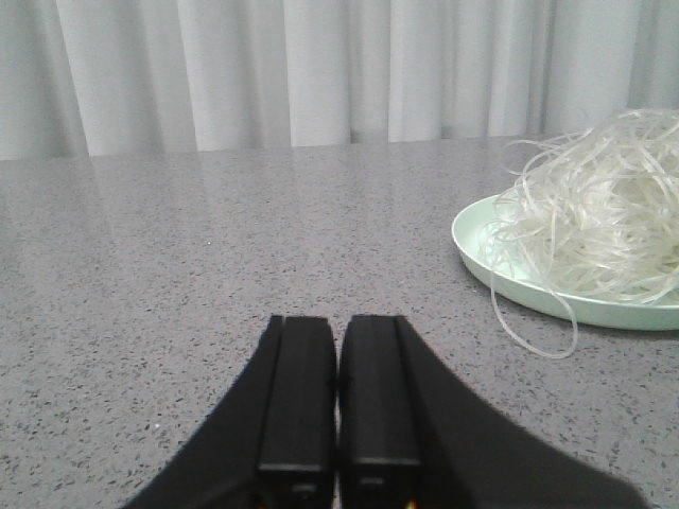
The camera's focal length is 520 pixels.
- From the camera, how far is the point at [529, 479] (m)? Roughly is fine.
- 0.06 metres
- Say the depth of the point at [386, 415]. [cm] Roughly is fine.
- 8 centimetres
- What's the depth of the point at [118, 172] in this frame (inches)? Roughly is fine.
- 26 inches
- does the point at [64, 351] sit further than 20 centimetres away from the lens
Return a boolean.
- true
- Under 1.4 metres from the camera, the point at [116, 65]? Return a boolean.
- true
